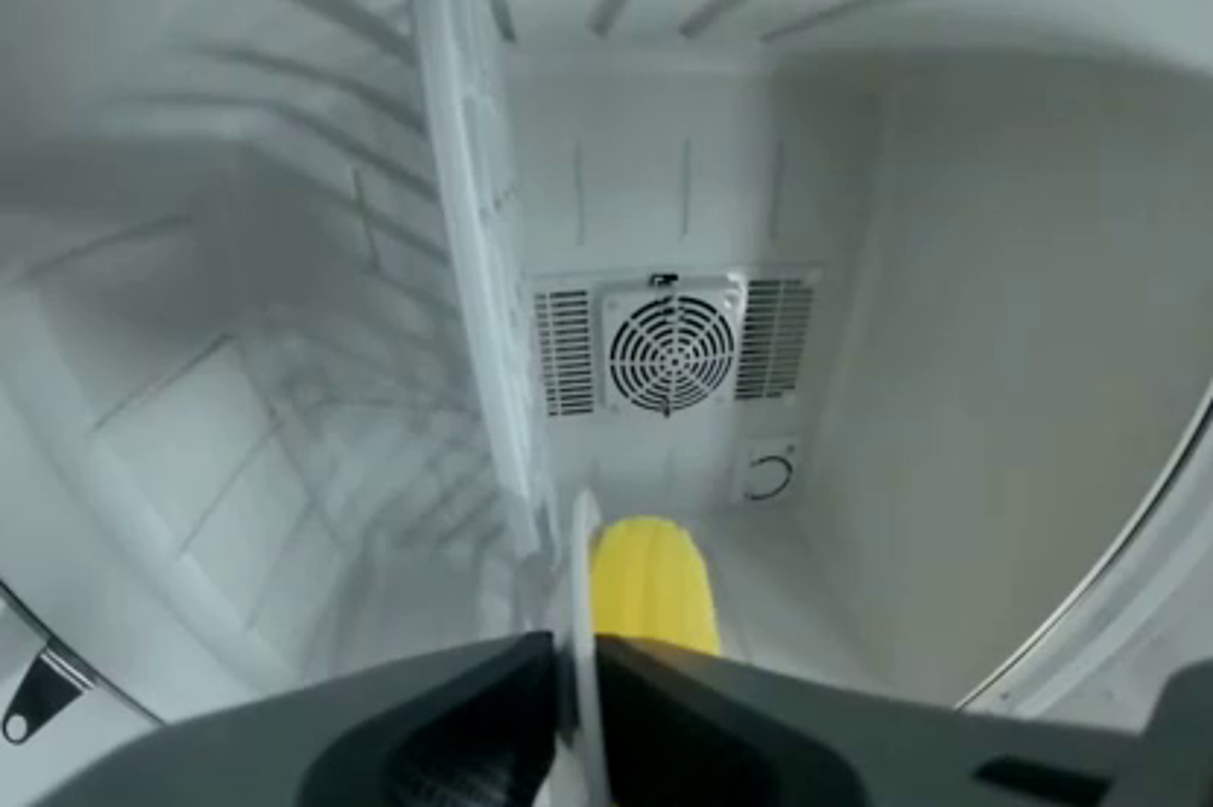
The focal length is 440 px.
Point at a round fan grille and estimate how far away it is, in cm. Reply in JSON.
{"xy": [673, 352], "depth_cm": 26.3}
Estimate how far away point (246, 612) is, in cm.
19.6
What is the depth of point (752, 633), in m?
0.290
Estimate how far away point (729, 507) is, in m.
0.366
